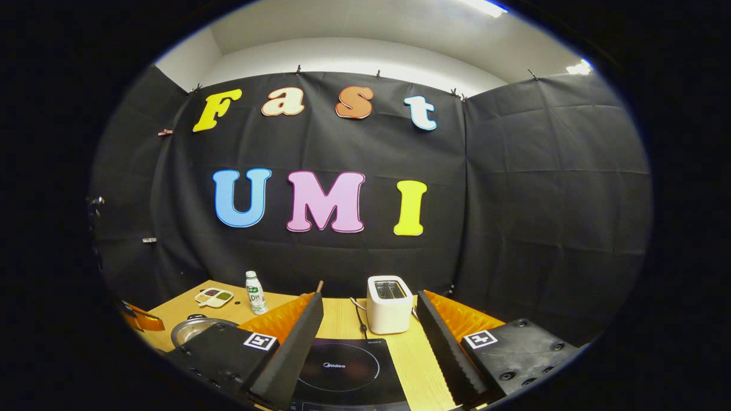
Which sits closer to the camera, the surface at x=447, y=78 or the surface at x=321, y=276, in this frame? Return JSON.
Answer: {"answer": "surface at x=321, y=276"}
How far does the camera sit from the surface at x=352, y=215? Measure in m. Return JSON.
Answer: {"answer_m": 0.951}
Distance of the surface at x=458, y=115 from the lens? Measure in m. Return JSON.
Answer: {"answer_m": 1.141}
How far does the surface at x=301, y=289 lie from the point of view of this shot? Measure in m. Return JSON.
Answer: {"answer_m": 0.882}
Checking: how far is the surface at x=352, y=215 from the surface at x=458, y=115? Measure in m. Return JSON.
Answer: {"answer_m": 1.122}
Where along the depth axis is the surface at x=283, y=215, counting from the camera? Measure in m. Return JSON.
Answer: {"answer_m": 0.889}
